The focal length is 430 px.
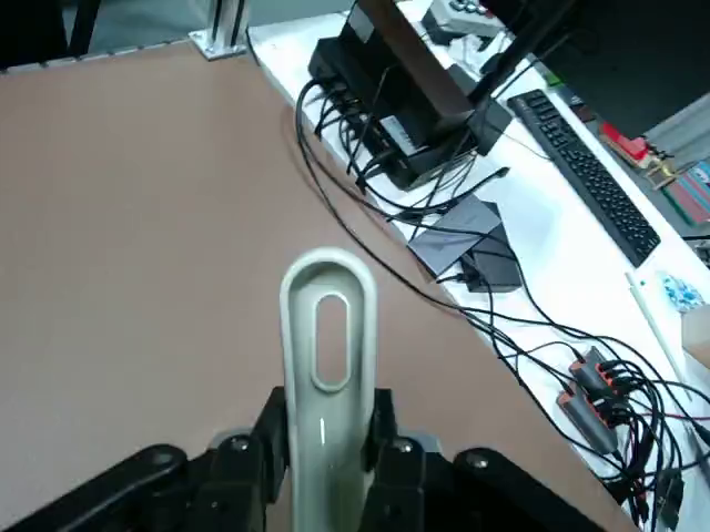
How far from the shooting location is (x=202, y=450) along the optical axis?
405mm

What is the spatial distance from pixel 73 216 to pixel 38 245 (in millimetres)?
45

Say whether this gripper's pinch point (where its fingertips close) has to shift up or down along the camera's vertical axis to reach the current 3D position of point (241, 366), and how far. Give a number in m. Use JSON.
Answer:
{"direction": "down", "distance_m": 0.049}

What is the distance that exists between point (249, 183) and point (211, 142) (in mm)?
73

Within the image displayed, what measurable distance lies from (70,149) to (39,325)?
0.204m

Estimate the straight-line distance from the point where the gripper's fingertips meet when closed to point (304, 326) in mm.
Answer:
36

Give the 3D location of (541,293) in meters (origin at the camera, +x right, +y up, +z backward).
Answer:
(0.307, -0.035, -0.712)

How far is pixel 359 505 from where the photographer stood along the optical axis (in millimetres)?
146

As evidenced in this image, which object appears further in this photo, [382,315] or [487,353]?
[487,353]

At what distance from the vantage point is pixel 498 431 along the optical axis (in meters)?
0.559

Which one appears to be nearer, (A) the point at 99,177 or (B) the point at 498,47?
(A) the point at 99,177

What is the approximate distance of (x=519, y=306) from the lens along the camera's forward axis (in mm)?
676

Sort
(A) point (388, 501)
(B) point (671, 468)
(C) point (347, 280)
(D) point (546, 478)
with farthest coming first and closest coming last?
(B) point (671, 468) > (D) point (546, 478) > (C) point (347, 280) > (A) point (388, 501)

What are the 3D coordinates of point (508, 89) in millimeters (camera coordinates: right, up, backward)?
(333, 403, -940)

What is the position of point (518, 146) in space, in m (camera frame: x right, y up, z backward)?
(0.328, 0.255, -0.870)

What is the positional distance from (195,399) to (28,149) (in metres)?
0.321

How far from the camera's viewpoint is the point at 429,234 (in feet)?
2.060

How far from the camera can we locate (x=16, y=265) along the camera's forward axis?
1.326ft

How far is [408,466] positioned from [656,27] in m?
0.786

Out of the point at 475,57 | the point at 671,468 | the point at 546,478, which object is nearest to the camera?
the point at 546,478

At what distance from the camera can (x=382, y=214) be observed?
0.630 metres

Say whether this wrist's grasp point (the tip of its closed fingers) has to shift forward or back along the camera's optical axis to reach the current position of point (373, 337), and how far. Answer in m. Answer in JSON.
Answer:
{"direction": "back", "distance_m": 0.020}

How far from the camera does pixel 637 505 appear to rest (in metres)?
0.600

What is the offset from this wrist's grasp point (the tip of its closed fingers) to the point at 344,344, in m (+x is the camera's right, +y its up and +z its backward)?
(-0.007, -0.035, -0.358)

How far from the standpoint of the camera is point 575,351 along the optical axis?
2.247 feet

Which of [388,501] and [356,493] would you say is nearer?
[388,501]

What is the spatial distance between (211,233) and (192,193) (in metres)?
0.057
